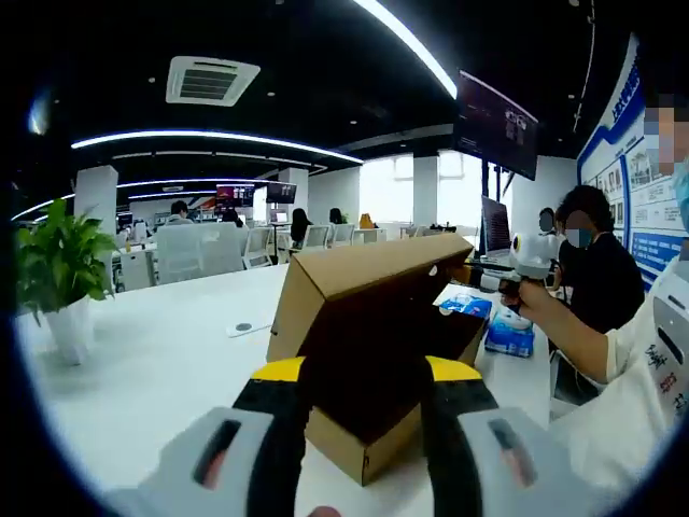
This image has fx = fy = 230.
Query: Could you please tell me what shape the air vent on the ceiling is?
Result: Roughly square
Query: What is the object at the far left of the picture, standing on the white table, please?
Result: It is a leafy green plant in a white pot.
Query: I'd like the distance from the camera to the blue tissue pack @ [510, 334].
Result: 0.35 metres
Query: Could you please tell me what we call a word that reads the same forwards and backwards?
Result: A palindrome
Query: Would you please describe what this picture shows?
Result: A gripper reaches toward an open cardboard box on a white table in a busy office, with people seated in the background and someone at the right holding a white device.
